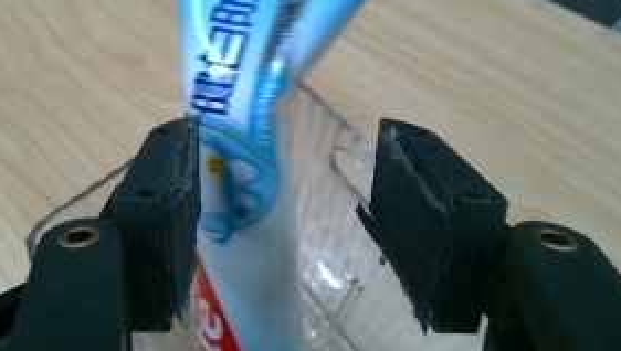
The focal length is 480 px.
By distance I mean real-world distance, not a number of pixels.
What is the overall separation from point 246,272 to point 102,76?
0.221 metres

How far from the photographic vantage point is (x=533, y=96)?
0.303m

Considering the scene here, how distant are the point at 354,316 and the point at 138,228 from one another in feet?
0.561

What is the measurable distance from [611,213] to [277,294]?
0.688 ft

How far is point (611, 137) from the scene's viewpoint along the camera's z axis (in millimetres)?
290

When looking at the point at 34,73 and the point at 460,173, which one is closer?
the point at 460,173

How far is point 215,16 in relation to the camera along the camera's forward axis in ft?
0.414

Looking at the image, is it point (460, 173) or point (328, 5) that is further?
point (328, 5)

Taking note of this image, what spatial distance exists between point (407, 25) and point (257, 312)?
0.257 m

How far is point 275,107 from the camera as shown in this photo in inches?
4.57

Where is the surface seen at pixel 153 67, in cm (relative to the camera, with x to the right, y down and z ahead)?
(-10.0, -6.9, 29.2)

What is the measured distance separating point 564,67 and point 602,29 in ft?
0.162

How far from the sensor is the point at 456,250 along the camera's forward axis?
0.078 m

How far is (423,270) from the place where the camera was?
0.280 feet

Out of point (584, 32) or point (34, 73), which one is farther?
point (584, 32)

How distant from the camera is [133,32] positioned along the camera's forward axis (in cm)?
30.7

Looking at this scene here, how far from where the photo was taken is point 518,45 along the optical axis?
326 mm

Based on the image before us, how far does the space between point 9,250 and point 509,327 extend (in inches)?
9.23

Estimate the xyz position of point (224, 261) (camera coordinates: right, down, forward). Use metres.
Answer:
(-0.021, 0.021, 0.115)

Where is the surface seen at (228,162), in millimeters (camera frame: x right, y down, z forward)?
(-19, -3, 110)

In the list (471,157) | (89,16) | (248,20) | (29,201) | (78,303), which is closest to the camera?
(78,303)

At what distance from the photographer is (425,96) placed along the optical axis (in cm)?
29.7

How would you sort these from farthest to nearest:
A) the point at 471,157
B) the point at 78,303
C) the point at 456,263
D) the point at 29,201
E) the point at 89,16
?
the point at 89,16 > the point at 471,157 > the point at 29,201 > the point at 456,263 > the point at 78,303
